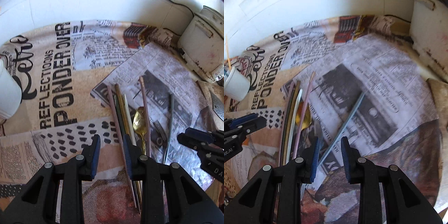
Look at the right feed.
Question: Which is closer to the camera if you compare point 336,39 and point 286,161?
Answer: point 286,161

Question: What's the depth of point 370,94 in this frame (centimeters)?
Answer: 18.2

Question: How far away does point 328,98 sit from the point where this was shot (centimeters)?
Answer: 19.1

